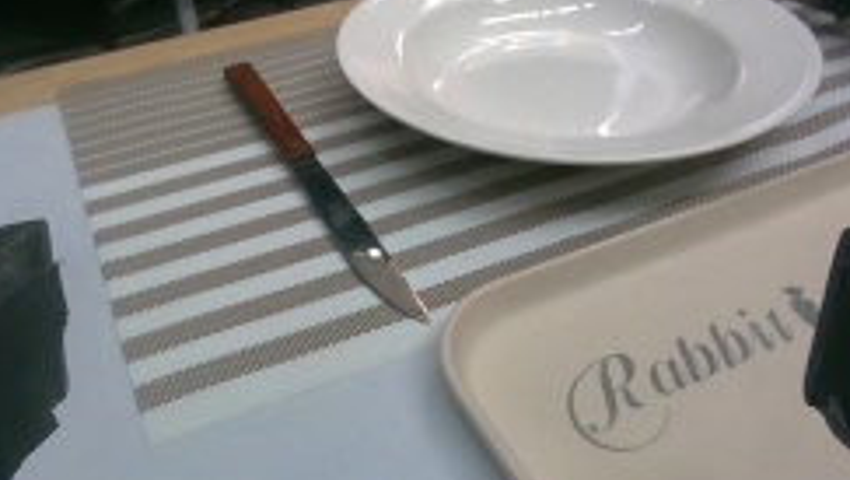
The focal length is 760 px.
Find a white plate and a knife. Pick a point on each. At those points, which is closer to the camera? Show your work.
White plate: pixel (589, 57), depth ≈ 39.1 cm
Knife: pixel (355, 240), depth ≈ 29.4 cm
Compare the depths: 29.4 < 39.1
Closer: knife
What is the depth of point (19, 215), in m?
0.323
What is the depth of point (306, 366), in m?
0.249
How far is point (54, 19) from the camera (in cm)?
167.8
